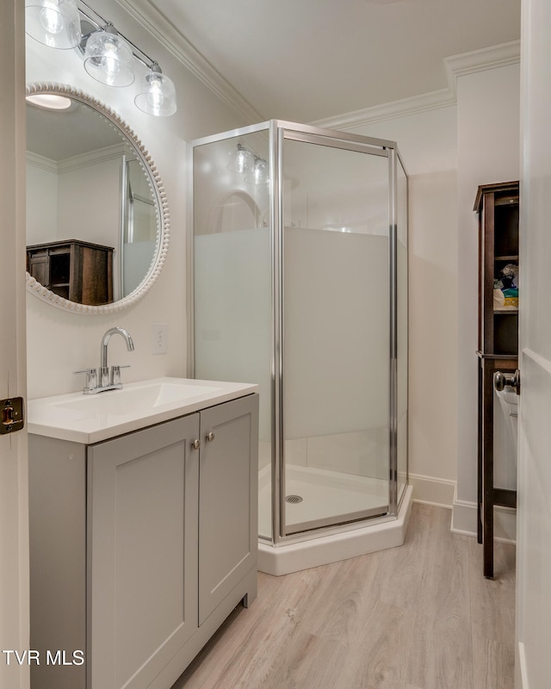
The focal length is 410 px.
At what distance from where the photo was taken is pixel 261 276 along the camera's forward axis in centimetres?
195

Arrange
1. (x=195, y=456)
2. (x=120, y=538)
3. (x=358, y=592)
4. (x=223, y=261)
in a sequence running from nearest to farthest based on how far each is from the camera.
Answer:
1. (x=120, y=538)
2. (x=195, y=456)
3. (x=358, y=592)
4. (x=223, y=261)

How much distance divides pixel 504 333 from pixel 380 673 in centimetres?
163

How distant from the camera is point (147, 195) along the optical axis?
1.86m

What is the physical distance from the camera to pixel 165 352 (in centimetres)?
199

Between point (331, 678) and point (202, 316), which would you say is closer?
point (331, 678)

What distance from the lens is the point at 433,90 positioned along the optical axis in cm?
247

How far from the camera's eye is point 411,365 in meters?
2.63

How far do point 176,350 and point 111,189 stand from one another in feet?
2.60

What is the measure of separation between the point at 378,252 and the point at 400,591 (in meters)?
1.58

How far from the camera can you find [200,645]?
1.32 m

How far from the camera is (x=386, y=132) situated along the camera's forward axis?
2674mm

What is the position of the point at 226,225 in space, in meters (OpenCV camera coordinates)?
(-0.25, -0.60, 2.05)

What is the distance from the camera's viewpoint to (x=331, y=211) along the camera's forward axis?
2.03 meters

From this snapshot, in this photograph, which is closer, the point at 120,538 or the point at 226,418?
the point at 120,538

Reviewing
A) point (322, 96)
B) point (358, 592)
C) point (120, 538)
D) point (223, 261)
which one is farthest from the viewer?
point (322, 96)

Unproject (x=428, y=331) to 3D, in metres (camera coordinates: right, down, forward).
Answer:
(0.97, -0.08, 2.57)

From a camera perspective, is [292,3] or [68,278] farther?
[292,3]

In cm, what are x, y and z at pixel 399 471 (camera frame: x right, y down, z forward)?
(72, 74, 236)

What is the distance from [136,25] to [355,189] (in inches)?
48.7

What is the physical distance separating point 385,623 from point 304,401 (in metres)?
0.94

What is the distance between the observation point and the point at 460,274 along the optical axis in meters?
2.24

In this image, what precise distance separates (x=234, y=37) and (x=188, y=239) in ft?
3.30
